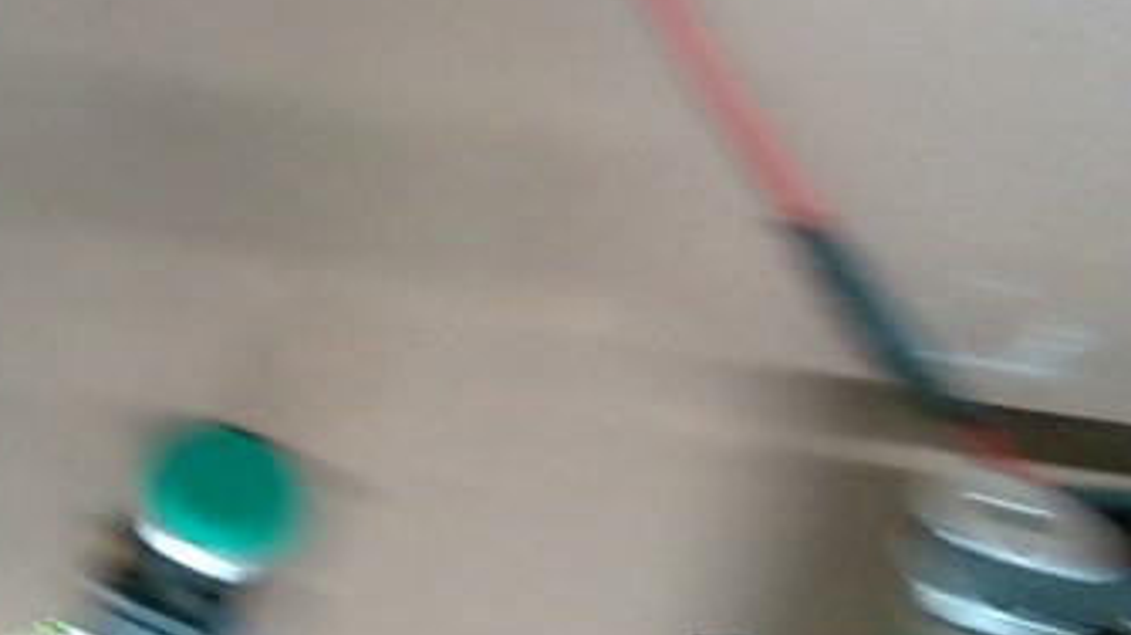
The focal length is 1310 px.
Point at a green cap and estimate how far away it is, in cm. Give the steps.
Pixel: (221, 491)
Opposite edges: (148, 454), (299, 529)
Size in the image = sqrt((299 - 148)**2 + (529 - 454)**2) = 169 px
True size ~ 4.1 cm
Depth = focal length * true size / size in the image = 1310 * 4.1 / 169 = 31.8 cm
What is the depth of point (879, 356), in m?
0.294
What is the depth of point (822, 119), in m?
0.276
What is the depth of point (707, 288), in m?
0.295
